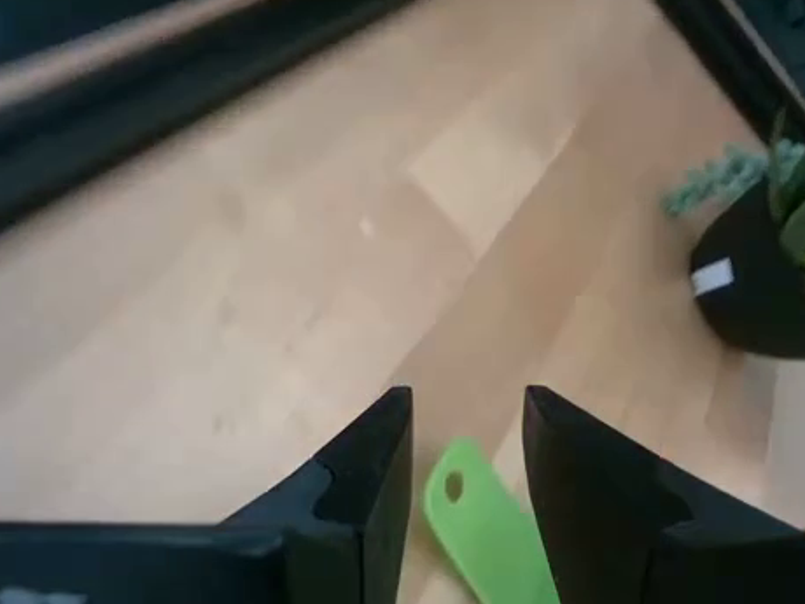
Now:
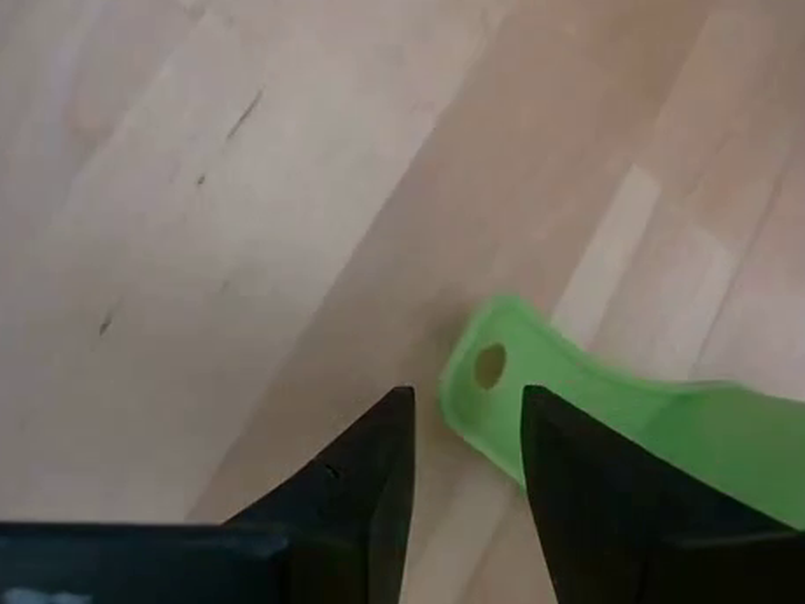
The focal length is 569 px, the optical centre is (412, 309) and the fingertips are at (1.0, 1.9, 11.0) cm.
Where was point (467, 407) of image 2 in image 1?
[440, 513]
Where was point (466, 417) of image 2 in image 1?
[439, 520]
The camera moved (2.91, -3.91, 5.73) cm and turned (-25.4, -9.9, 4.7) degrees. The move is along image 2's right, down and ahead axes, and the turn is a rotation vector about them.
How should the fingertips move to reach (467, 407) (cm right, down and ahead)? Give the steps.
Same point in image 1: (440, 513)
Lens distortion: small
Without the rotation = (440, 513) rotated by (25.4, 9.9, -4.7) degrees = (544, 247)
Disparity in y = 247 - 407 = -160 px
Pixels from centre = 247 - 309 = -62 px
Depth = (focal length * move down - pixels from centre * move ahead) / disparity = (569 * (-3.91) - (-62) * 5.73) / (-160) = (-2224.79 - (-355.26)) / (-160) = -1869.53 / (-160) = 11.7 cm
Right of the camera = (x - centre x) * depth / focal length = (467 - 412) * 11.7 / 569 = 1.1 cm
Down from the camera = (y - centre y) * depth / focal length = (407 - 309) * 11.7 / 569 = 2.0 cm
Offset = (right, down, depth) - fingertips = (1.1, 2.0, 11.7) - (1.0, 1.9, 11.0) = (0.1, 0.1, 0.7) cm
Is that point where the fingertips would close? maybe
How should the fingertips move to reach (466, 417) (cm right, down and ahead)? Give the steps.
Same point in image 1: (439, 520)
Lens distortion: small
Without the rotation = (439, 520) rotated by (25.4, 9.9, -4.7) degrees = (543, 253)
Disparity in y = 253 - 417 = -164 px
Pixels from centre = 253 - 309 = -56 px
Depth = (focal length * move down - pixels from centre * move ahead) / disparity = (569 * (-3.91) - (-56) * 5.73) / (-164) = (-2224.79 - (-320.88)) / (-164) = -1903.91 / (-164) = 11.6 cm
Right of the camera = (x - centre x) * depth / focal length = (466 - 412) * 11.6 / 569 = 1.1 cm
Down from the camera = (y - centre y) * depth / focal length = (417 - 309) * 11.6 / 569 = 2.2 cm
Offset = (right, down, depth) - fingertips = (1.1, 2.2, 11.6) - (1.0, 1.9, 11.0) = (0.1, 0.3, 0.6) cm
Is that point where the fingertips would close? maybe
